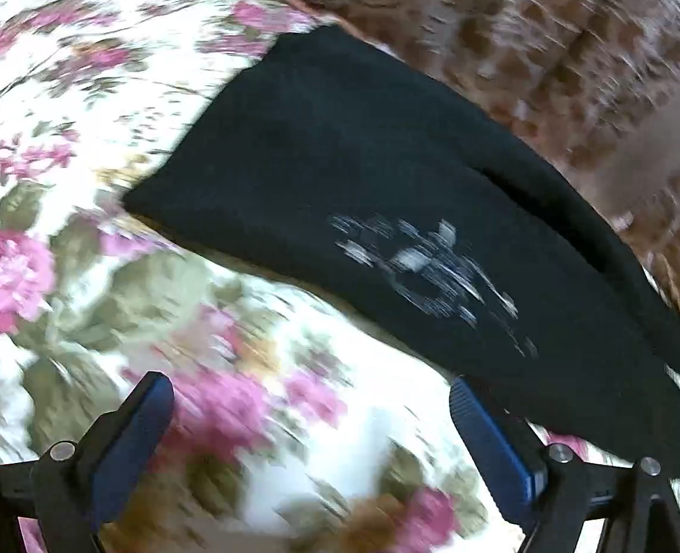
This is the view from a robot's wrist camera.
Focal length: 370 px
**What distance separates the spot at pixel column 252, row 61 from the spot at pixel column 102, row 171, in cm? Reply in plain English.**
Measured in 3D, the distance from the spot at pixel column 252, row 61 to the spot at pixel column 102, row 171 is 18.5 centimeters.

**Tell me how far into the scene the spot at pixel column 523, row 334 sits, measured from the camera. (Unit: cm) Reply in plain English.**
The spot at pixel column 523, row 334 lies at roughly 22.0 centimeters from the camera.

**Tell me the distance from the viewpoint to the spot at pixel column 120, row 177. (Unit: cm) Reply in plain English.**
In this image, the depth of the spot at pixel column 120, row 177 is roughly 16.7 centimeters.

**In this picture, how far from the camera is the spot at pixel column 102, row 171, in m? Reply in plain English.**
From the viewpoint of this photo, the spot at pixel column 102, row 171 is 0.163 meters away.

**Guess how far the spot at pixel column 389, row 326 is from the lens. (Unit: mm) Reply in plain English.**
In this image, the depth of the spot at pixel column 389, row 326 is roughly 174 millimeters.

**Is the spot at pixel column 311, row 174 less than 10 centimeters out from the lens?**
No.

